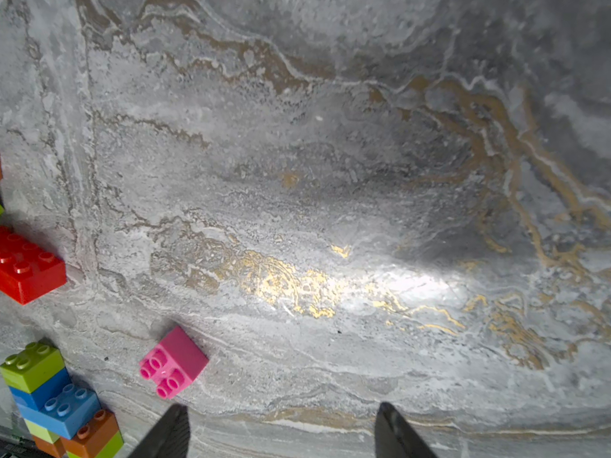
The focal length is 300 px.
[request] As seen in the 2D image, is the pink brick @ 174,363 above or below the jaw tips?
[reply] In the 2D image, the pink brick @ 174,363 is above the jaw tips.
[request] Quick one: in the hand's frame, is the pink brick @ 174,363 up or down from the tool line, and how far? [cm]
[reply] The up/down move of the end effector in its own frame that lines it up with the pink brick @ 174,363 is 5.5 cm down.
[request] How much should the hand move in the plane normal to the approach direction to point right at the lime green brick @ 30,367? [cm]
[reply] In the gripper frame, pointing the fingers straight at the lime green brick @ 30,367 calls for a shift of 21.4 cm to the left and 10.8 cm down.
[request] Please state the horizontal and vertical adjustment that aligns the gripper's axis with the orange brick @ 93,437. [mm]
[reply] To center the orange brick @ 93,437 on the tool axis, the gripper moves 165 mm to the left and 164 mm down.
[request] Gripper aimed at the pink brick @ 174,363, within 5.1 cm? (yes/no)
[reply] no
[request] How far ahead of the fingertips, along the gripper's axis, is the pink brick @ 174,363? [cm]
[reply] 7.6 cm more.
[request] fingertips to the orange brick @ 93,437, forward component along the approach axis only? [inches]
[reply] About 4.0 in along the axis.
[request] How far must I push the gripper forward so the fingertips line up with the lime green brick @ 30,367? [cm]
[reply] 12.2 cm more.
